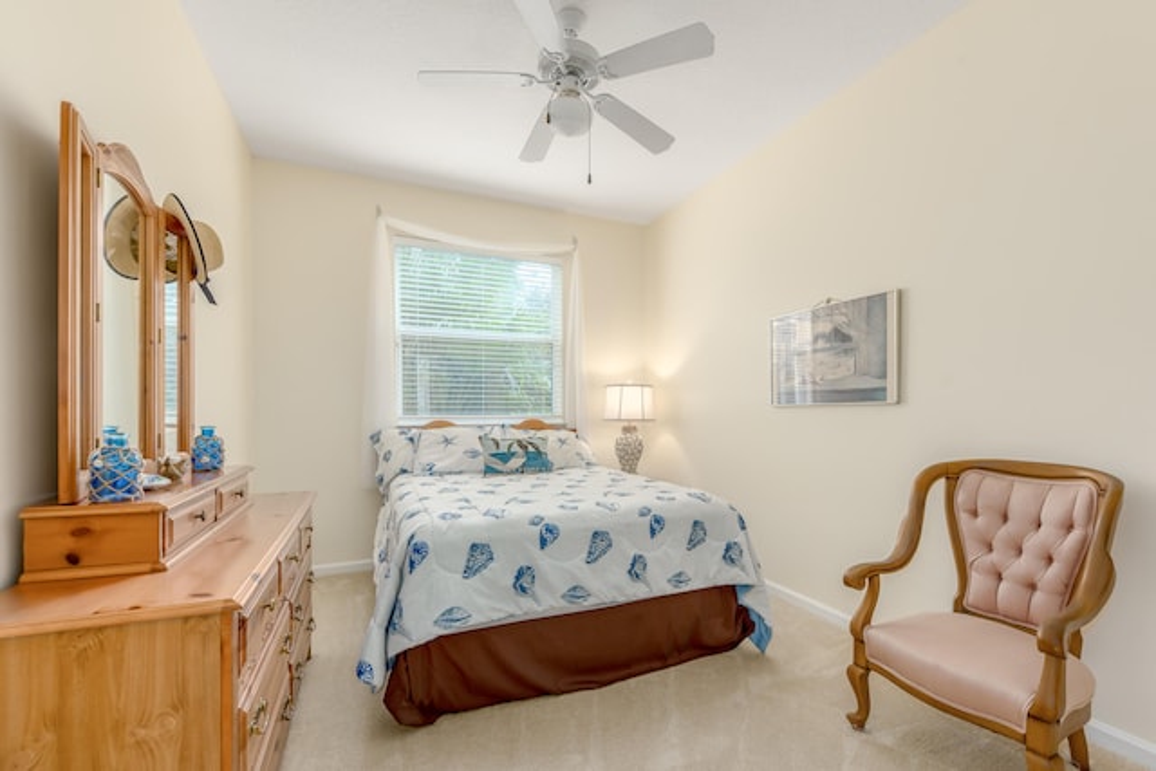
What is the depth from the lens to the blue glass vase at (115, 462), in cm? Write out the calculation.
Edge pixels: (115, 430), (115, 502)
Physical span parallel to the image plane ≈ 16.0 cm
Span in pixels = 502 - 430 = 72 px
Focal length ≈ 540 px
Depth = focal length × physical span / span in pixels = 540 × 16.0 / 72 = 120.0 cm
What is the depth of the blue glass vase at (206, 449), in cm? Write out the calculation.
Edge pixels: (208, 425), (208, 472)
Physical span parallel to the image plane ≈ 16.2 cm
Span in pixels = 472 - 425 = 47 px
Depth = focal length × physical span / span in pixels = 540 × 16.2 / 47 = 186.1 cm
